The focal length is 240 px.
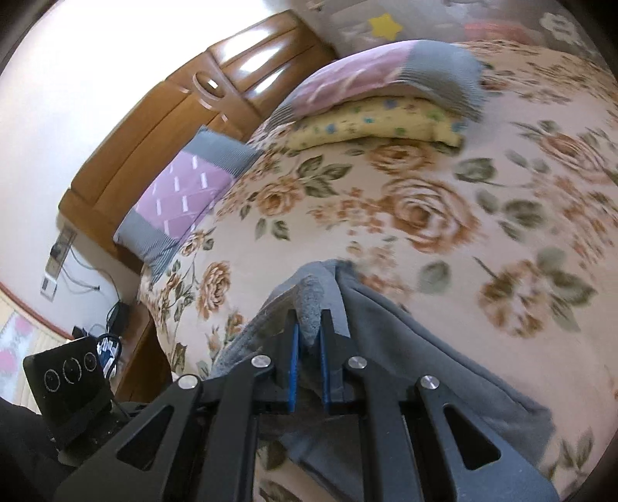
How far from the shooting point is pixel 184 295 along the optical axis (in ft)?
1.875

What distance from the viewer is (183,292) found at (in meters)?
0.580

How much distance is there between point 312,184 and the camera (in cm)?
52.9

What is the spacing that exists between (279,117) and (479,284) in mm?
636

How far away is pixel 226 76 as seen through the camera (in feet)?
2.940

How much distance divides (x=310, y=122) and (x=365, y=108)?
7.15 inches

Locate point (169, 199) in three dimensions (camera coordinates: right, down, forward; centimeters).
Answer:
(-51.4, -20.6, 76.9)

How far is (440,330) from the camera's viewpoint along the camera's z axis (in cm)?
22.6

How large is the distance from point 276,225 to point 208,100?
33.79 inches

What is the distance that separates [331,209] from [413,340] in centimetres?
29.7

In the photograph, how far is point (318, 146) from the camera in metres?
0.620

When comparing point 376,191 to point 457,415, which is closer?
point 457,415

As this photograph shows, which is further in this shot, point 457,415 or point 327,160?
point 327,160

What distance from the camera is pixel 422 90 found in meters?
0.309

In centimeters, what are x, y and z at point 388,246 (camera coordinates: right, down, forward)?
(11.8, -1.1, 33.1)

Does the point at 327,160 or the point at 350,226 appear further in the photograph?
the point at 327,160

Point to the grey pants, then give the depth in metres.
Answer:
(424,347), 0.204 metres

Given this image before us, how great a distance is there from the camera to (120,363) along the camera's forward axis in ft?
2.404

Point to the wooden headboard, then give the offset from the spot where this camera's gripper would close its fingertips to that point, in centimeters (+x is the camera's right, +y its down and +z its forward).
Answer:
(162,116), offset (-63.8, -64.8, 64.2)

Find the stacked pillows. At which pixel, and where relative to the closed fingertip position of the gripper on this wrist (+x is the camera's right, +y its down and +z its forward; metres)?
[387, 92], offset (0.158, -0.357, 0.240)
